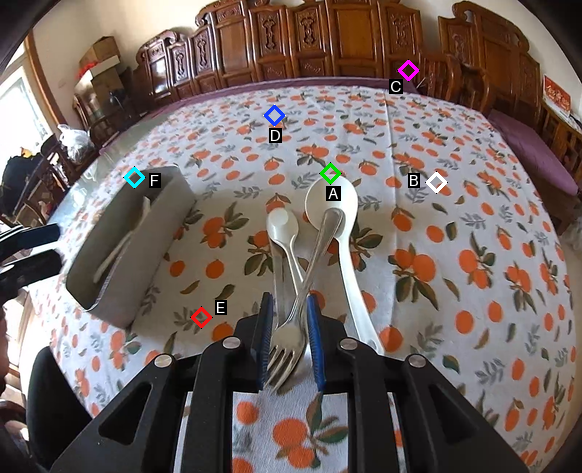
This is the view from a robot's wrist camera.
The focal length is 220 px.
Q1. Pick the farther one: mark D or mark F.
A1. mark D

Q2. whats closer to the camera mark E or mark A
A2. mark E

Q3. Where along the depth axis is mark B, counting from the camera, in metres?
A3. 0.23

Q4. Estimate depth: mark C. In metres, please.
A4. 0.75

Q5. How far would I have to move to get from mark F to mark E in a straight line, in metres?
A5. 0.25

